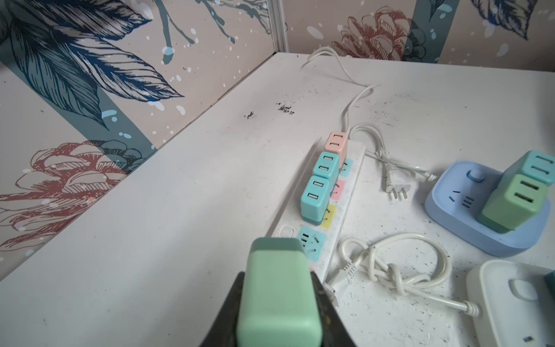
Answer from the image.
Say how far point <332, 324> is from the mint-green plug at <277, 294>.
Answer: 20 millimeters.
Looking at this photo, what's the depth of the strip at <350, 192>?
[A] 477 millimeters [B] 277 millimeters
Answer: [B] 277 millimeters
Not the pixel distance, the real one: how far is point <91, 298> from the free blue socket at <312, 243>?
[A] 670 millimeters [B] 327 millimeters
Answer: [B] 327 millimeters
Tell me how far into the scene point <241, 163> sits, measured from the camera.
[A] 1226 millimeters [B] 397 millimeters [C] 698 millimeters
Answer: [B] 397 millimeters
What is the depth value of the free blue socket at <312, 243>?
[A] 131 millimeters [B] 242 millimeters
Answer: [B] 242 millimeters
Which lies at the greater depth: point <229, 305> or point <323, 126>?
[A] point <229, 305> [B] point <323, 126>
Answer: [B] point <323, 126>
Checking: how far is the mint-green plug at <277, 294> from my camera right now?
[A] 184 millimeters [B] 108 millimeters [C] 64 millimeters
Answer: [C] 64 millimeters
Which is at a greater distance from the camera, point <343, 277> or point <332, 324>?
[A] point <343, 277> [B] point <332, 324>
Answer: [A] point <343, 277>
